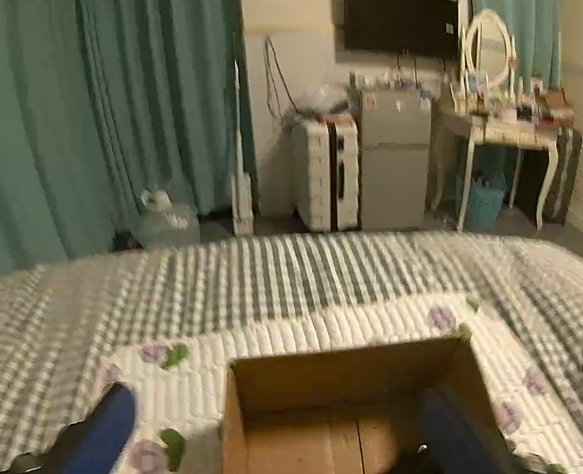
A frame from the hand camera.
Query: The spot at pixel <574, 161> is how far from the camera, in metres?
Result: It's 1.891 metres away.
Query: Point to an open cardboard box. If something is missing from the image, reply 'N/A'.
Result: <341, 372>
